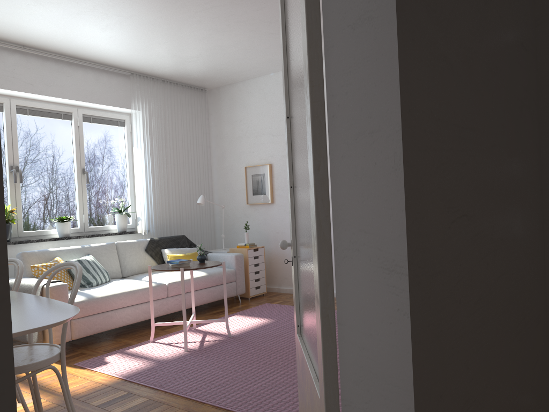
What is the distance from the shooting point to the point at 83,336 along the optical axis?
4.09 metres

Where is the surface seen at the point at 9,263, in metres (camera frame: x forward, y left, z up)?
(2.83, 1.58, -0.29)

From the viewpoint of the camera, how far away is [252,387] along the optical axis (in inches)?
119

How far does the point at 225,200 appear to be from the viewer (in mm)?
6883

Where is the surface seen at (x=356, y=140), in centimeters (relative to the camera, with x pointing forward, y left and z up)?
(60, -10, 9)

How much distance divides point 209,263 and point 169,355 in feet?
2.86

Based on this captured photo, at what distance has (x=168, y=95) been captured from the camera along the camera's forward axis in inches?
248

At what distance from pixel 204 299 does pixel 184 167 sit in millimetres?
2067

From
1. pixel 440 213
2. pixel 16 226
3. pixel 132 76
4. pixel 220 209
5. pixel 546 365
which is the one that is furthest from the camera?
pixel 220 209

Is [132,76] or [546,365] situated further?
[132,76]

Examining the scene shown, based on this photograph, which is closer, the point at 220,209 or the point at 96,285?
the point at 96,285

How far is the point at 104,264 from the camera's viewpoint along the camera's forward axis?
16.7 ft

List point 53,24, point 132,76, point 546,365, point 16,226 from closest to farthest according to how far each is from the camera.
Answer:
point 546,365 < point 53,24 < point 16,226 < point 132,76

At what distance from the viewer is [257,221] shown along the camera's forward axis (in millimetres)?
6546

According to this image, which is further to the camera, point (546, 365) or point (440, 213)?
point (546, 365)

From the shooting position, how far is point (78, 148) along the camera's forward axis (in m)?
5.57

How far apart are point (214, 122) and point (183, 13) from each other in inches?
109

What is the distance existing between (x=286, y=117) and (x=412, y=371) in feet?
2.01

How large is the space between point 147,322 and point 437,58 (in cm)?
481

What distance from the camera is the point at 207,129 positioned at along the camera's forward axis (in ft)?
22.9

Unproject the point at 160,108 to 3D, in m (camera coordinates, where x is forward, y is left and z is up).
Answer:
(6.17, 1.48, 1.37)

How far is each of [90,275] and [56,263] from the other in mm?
328

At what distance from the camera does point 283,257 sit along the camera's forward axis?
6.30 m
